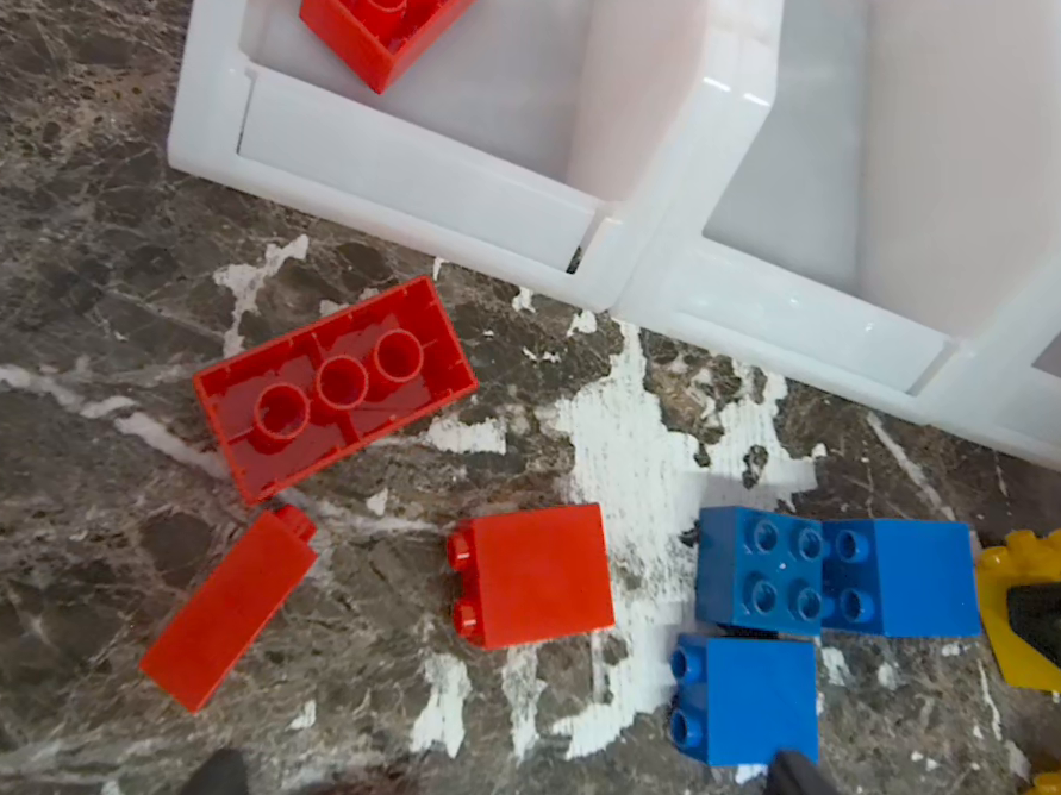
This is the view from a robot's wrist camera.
Q: To set a cup at the far right of the pair in the image, next to which object should it go, the blue brick located at (748, 680) or the red lego located at (351, 377)?
A: the blue brick
Q: Trimming the image from the bottom edge upward, which of the red lego located at (351, 377) or the blue brick located at (748, 680) stays visible longer?
A: the red lego
Q: If y counts upward from the bottom of the image, does min(y of the blue brick located at (748, 680), y of the red lego located at (351, 377)) equal the y of the blue brick located at (748, 680)?
A: yes
Q: If paper is unrolled rightward across the image from beyond both, which of the red lego located at (351, 377) or the blue brick located at (748, 680) vanishes under it first?
A: the red lego
